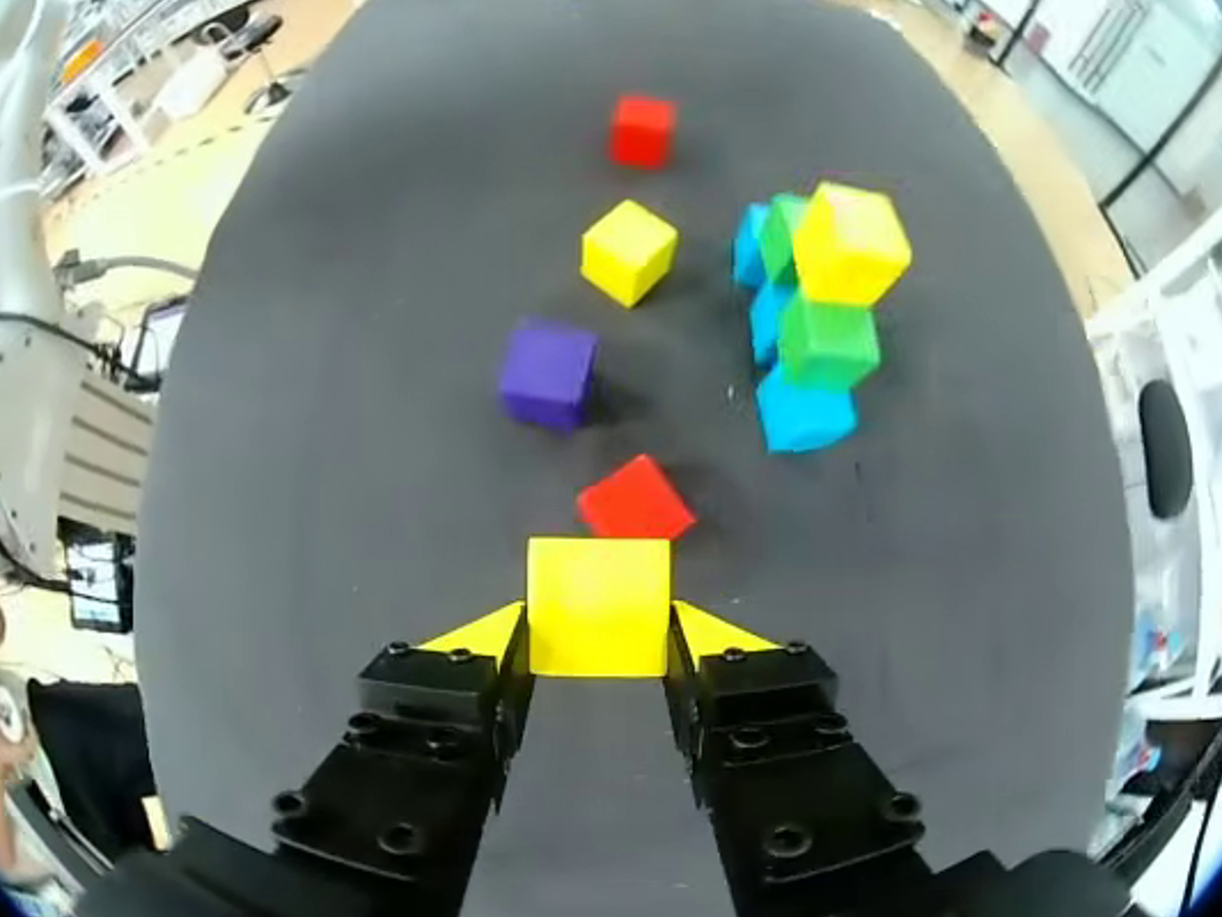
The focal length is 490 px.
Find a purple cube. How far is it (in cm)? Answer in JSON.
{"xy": [546, 363], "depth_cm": 17.7}
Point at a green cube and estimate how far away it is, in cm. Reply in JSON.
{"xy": [826, 340], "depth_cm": 15.7}
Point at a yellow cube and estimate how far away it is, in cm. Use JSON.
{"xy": [854, 253], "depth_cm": 13.3}
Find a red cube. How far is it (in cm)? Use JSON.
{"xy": [643, 122], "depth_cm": 22.6}
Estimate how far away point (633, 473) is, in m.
0.168
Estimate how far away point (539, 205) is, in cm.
23.8
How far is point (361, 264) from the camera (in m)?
0.221
